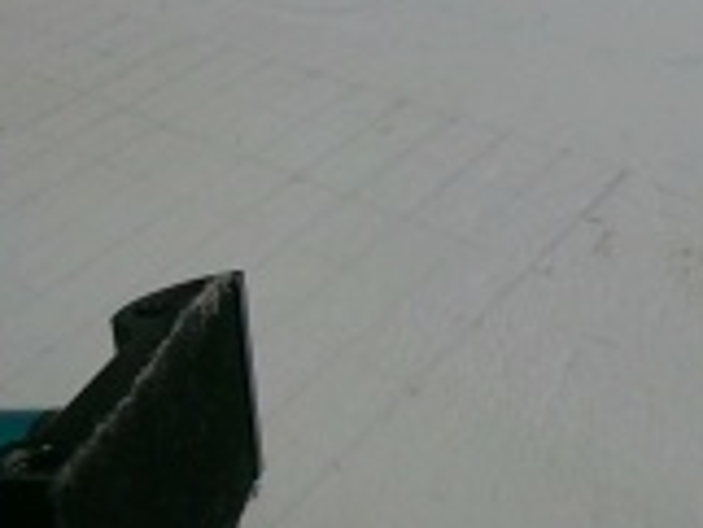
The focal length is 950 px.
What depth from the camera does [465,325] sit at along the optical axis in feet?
0.700

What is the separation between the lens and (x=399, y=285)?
0.747 ft

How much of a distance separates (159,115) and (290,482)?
0.160 meters

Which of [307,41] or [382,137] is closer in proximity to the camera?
[382,137]

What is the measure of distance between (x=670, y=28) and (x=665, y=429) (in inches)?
7.12

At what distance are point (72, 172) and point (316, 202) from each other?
3.07 inches

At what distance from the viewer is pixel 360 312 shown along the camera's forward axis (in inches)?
8.76

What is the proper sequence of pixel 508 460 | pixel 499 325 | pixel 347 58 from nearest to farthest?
pixel 508 460 → pixel 499 325 → pixel 347 58

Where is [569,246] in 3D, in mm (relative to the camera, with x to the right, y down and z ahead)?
(54, -4, 230)

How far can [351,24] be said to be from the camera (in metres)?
0.348

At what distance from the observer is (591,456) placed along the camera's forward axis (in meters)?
0.179

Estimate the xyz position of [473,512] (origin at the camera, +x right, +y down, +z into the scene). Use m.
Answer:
(0.023, 0.046, 0.174)

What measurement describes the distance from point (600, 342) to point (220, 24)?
0.217m

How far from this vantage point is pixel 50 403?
0.709ft

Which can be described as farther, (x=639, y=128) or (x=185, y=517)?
(x=639, y=128)

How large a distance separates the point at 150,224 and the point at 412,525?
0.126 metres

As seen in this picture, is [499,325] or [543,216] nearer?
[499,325]

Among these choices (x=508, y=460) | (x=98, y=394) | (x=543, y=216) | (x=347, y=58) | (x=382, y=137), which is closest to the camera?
(x=98, y=394)

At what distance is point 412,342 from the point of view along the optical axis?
8.34 inches

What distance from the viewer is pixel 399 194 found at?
258 millimetres

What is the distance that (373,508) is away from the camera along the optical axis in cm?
17.8

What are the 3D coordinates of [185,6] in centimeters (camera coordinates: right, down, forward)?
(-6.1, -9.8, 37.9)

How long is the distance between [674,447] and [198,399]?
118 millimetres
